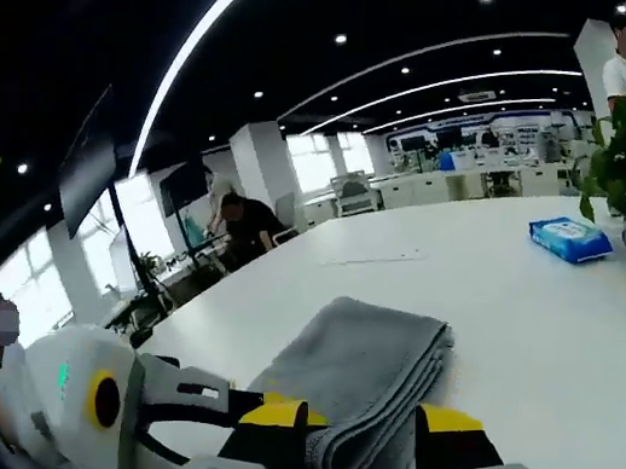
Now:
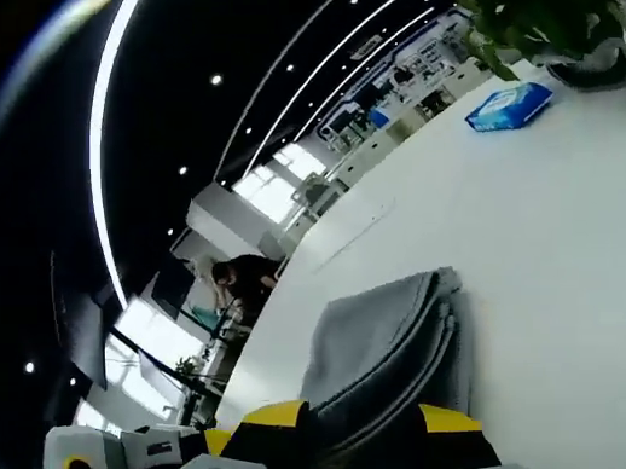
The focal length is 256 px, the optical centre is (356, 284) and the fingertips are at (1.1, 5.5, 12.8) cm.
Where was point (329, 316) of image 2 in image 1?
[338, 307]
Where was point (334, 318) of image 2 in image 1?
[341, 311]
